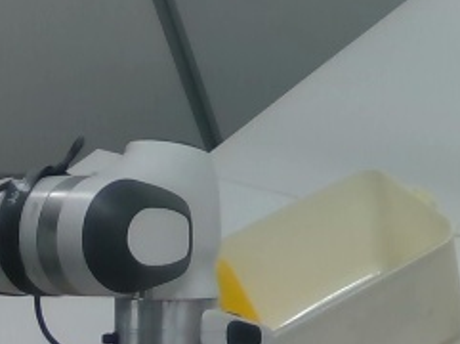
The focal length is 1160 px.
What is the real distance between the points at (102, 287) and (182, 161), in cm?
13.3
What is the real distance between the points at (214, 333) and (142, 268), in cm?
11.1
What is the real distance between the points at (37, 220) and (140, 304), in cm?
11.7
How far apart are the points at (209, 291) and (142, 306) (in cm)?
5.8
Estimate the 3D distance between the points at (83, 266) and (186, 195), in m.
0.120
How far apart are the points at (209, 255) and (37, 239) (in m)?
0.153
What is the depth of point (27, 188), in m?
0.905
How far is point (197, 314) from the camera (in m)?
0.960
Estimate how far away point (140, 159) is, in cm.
93.4
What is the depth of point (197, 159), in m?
0.968
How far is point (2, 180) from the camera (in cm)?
93.1
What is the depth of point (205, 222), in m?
0.968
